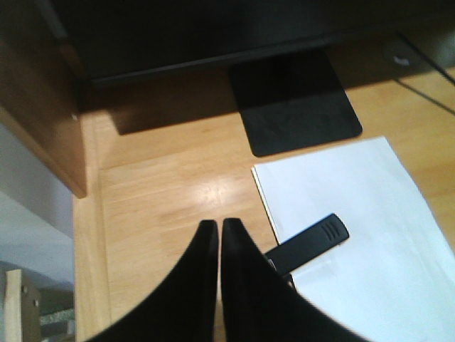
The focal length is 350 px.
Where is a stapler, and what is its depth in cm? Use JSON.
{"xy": [309, 244], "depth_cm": 38.6}
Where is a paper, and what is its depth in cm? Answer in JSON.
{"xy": [362, 221], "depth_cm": 45.9}
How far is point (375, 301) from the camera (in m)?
0.413
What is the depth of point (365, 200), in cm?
47.3
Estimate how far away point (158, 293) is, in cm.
7.5
